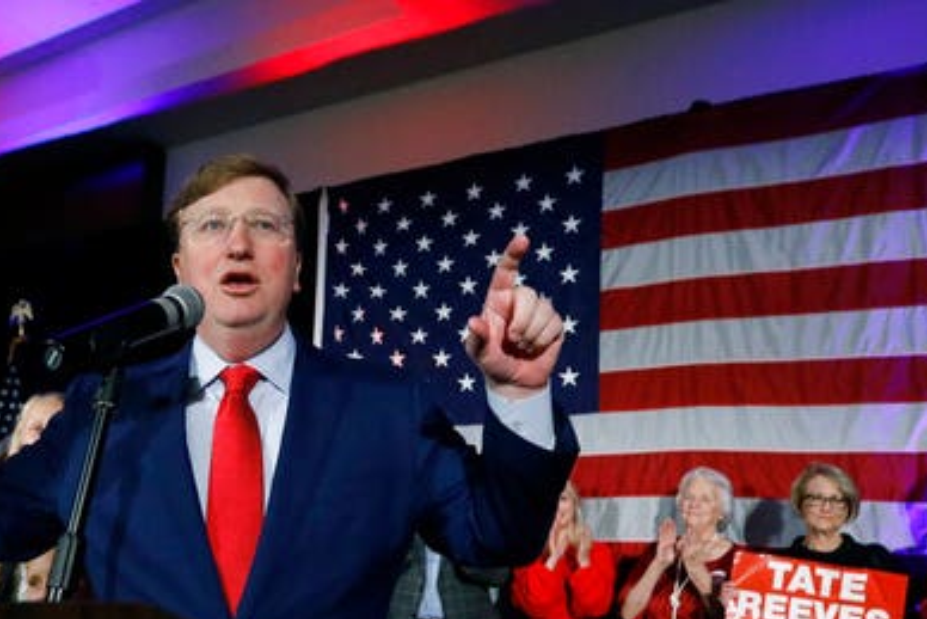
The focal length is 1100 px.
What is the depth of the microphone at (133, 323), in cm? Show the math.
Edges: (45, 368), (203, 302)
Physical size parallel to the image plane ≈ 18.8 cm
Size in pixels = √((203 − 45)² + (368 − 302)²) = 171 px
Depth = focal length × physical size / size in pixels = 1100 × 18.8 / 171 = 120.9 cm
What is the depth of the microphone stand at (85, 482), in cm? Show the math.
Edges: (118, 352), (55, 602)
Physical size parallel to the image plane ≈ 27.9 cm
Size in pixels = √((118 − 55)² + (602 − 352)²) = 258 px
Depth = focal length × physical size / size in pixels = 1100 × 27.9 / 258 = 119.0 cm
